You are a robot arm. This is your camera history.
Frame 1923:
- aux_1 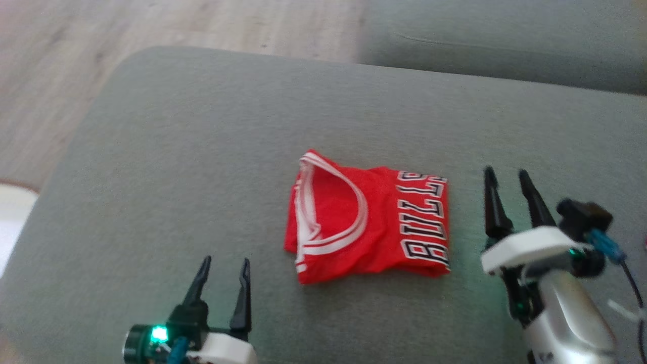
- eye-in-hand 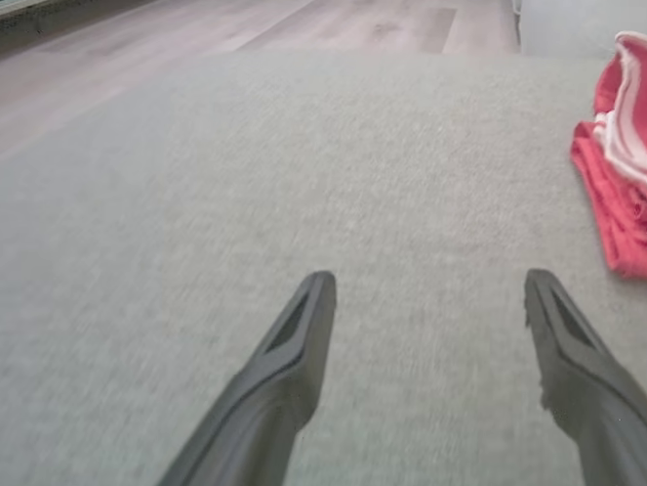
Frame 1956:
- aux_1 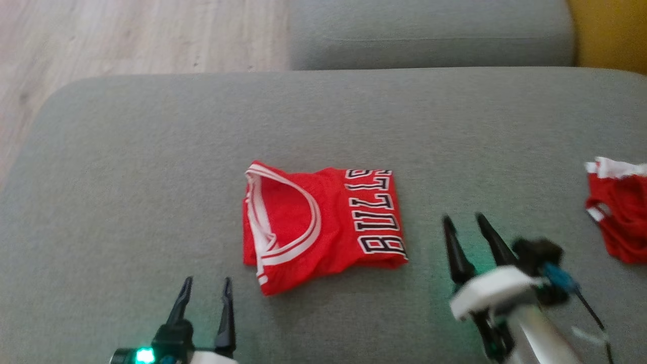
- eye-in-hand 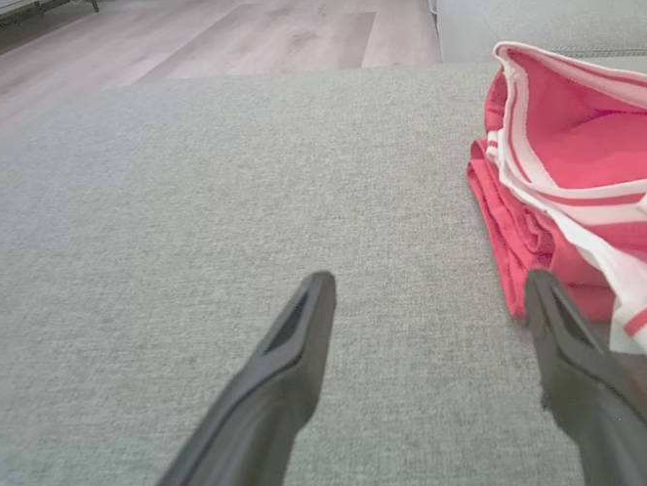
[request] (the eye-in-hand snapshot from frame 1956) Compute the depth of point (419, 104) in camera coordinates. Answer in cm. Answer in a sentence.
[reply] I'd estimate 31.3 cm.
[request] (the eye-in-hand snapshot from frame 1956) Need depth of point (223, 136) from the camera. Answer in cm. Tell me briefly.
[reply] Somewhere near 31.6 cm.
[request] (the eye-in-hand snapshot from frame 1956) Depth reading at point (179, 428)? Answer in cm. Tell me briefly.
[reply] Depth: 16.2 cm.
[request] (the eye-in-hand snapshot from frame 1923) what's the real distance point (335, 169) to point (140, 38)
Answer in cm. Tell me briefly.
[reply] Around 200.3 cm, point to point.
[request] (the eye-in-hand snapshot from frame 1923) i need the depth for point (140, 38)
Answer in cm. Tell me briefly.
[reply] 199.1 cm, roughly.
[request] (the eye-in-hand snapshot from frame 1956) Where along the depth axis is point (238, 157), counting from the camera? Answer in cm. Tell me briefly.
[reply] Somewhere near 28.8 cm.
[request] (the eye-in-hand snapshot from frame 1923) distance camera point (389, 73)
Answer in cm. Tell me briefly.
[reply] Approximately 37.7 cm.
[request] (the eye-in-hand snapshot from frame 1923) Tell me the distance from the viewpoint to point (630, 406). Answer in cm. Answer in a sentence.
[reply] It's about 6.4 cm away.
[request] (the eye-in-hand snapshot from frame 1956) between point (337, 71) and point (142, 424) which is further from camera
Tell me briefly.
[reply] Probably point (337, 71).
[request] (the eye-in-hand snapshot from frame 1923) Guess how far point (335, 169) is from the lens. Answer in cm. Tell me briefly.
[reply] 26.1 cm, roughly.
